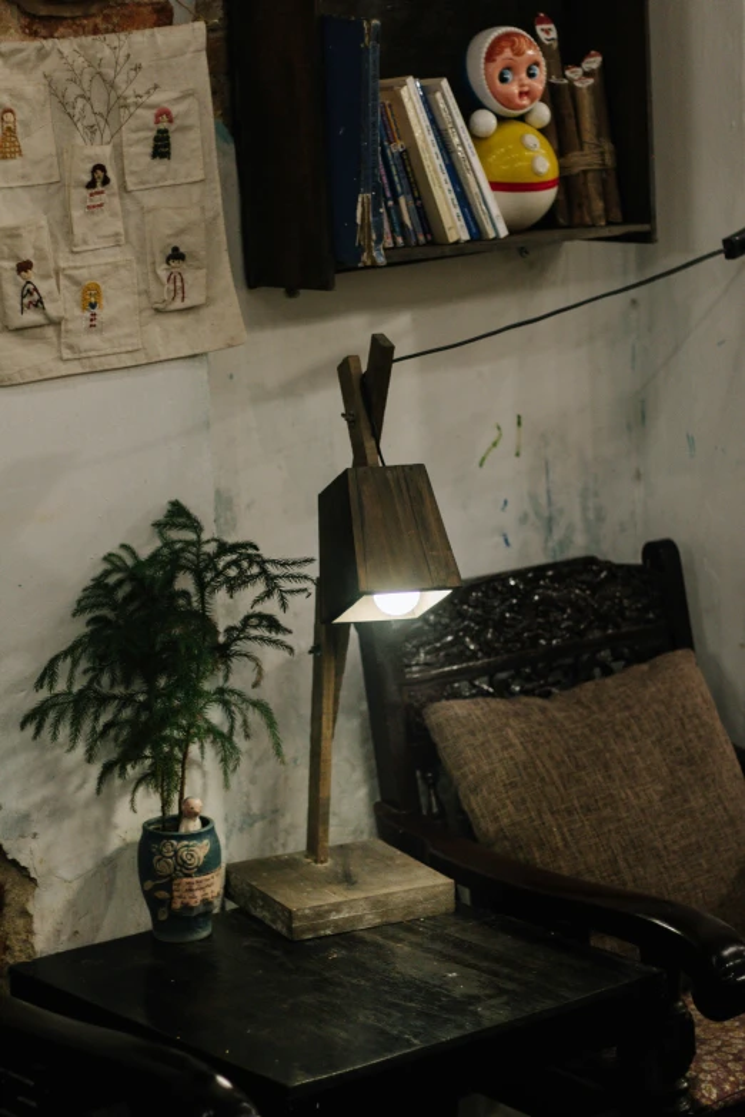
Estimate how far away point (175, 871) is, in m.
2.318
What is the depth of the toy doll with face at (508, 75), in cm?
271.1
